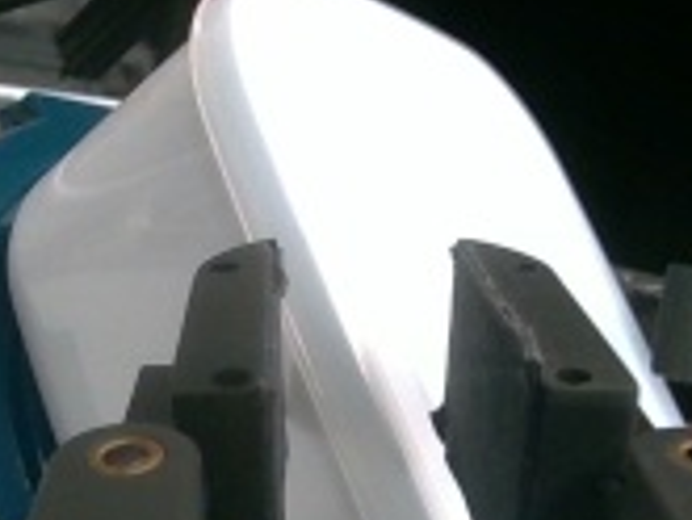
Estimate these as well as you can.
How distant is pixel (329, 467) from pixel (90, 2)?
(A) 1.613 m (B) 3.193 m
(A)

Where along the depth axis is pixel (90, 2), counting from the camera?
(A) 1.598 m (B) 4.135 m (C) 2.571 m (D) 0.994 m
(A)

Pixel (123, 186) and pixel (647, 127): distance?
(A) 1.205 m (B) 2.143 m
(A)

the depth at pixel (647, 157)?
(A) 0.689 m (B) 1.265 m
(B)

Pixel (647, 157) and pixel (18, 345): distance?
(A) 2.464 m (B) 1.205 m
(B)

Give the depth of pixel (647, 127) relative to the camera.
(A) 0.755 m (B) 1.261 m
(B)

